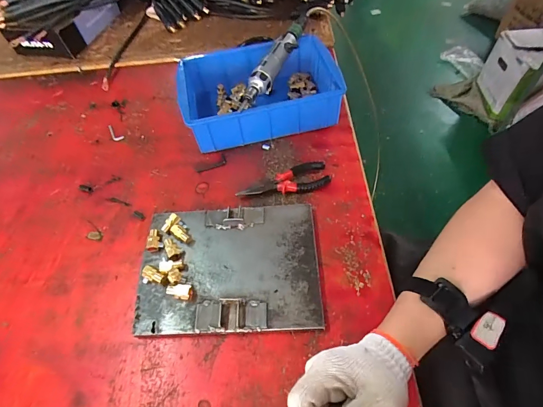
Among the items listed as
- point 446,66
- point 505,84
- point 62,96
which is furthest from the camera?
point 446,66

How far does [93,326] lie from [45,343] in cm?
6.4

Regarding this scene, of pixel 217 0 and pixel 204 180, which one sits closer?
pixel 204 180

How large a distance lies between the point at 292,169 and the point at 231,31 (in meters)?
0.495

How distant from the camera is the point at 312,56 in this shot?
673 millimetres

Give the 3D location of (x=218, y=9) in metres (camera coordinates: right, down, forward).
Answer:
(-0.143, -0.520, 0.886)

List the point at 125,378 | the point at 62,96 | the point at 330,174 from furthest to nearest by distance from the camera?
1. the point at 62,96
2. the point at 330,174
3. the point at 125,378

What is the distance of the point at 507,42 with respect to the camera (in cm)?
145.0

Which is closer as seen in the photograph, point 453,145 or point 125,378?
point 125,378

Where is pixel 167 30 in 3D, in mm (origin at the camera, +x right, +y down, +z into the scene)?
(-269, -450, 858)

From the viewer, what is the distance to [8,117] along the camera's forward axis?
0.734 meters

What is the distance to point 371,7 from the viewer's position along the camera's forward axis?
223.7cm

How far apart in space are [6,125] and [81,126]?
18.2 centimetres

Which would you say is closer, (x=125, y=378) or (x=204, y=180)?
(x=125, y=378)

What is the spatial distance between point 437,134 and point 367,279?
4.617ft

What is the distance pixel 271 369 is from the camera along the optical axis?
0.405 metres

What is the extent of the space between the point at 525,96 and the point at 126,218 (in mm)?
1633

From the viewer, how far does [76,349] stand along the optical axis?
1.425ft

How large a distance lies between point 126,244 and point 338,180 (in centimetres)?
36.5

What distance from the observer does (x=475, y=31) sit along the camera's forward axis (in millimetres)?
1884

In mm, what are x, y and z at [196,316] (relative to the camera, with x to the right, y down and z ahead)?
(-99, 150, 430)

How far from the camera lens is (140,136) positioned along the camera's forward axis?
665 mm

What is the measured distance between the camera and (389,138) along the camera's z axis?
5.140 feet
